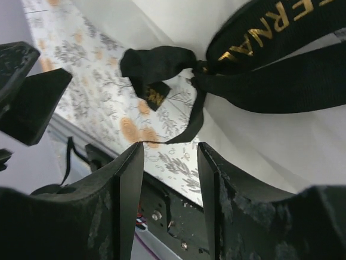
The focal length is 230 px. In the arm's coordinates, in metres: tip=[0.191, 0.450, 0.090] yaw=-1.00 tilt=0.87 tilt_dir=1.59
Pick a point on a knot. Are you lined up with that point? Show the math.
Knot: at (200, 73)
Going straight down, the gripper lands at: (229, 115)
Gap right in the picture: about 0.014 m, after correcting for the viewing angle (in raw pixels, the point is left of the landing spot)
Gap up in the picture: about 0.050 m
Picture right, in the arm's axes = (cos(yaw), sin(yaw)) = (cos(-1.00), sin(-1.00)) = (0.540, -0.841)
Picture up, in the arm's axes = (-sin(yaw), cos(yaw)) = (0.841, 0.540)
Move = gap right * picture right + gap up * picture up = 0.014 * (0.540, -0.841) + 0.050 * (0.841, 0.540) = (0.050, 0.015) m
New position = tip + move = (0.191, 0.450) + (0.050, 0.015) = (0.241, 0.465) m
Length of the move = sqrt(0.050^2 + 0.015^2) = 0.052 m
Lined up (within 0.02 m)? 0.052 >= 0.02, so no
